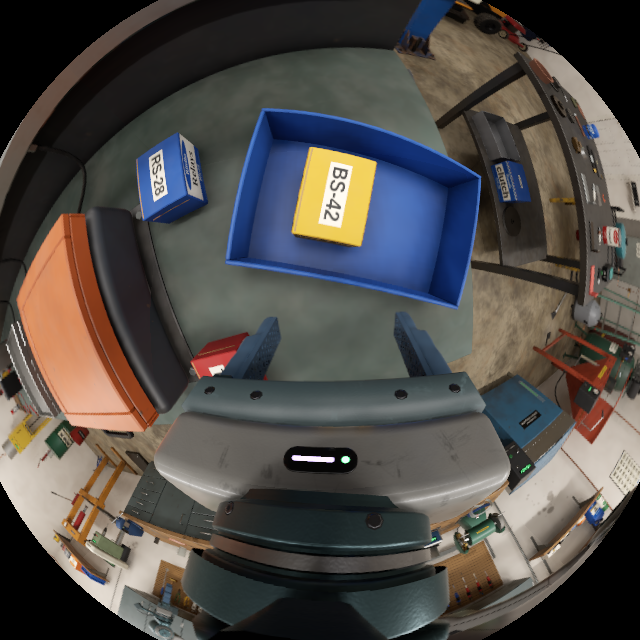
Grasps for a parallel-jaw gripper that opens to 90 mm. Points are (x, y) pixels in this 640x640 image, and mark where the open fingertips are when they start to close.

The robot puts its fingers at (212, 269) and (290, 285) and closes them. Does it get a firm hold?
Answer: No

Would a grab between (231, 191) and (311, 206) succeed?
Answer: Yes

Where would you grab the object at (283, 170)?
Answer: [[348, 291], [360, 234]]

